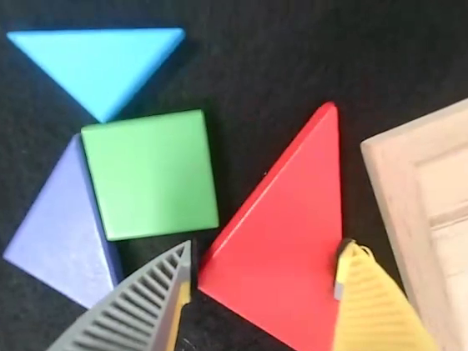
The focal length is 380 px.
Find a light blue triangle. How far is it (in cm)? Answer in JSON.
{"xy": [99, 65], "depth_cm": 9.7}
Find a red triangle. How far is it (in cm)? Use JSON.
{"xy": [286, 243], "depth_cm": 11.1}
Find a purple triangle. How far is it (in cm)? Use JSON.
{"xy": [56, 233], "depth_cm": 11.1}
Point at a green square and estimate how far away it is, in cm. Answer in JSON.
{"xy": [151, 172], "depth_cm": 10.4}
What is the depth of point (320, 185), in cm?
10.7
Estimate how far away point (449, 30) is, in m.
0.098
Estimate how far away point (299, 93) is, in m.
0.105
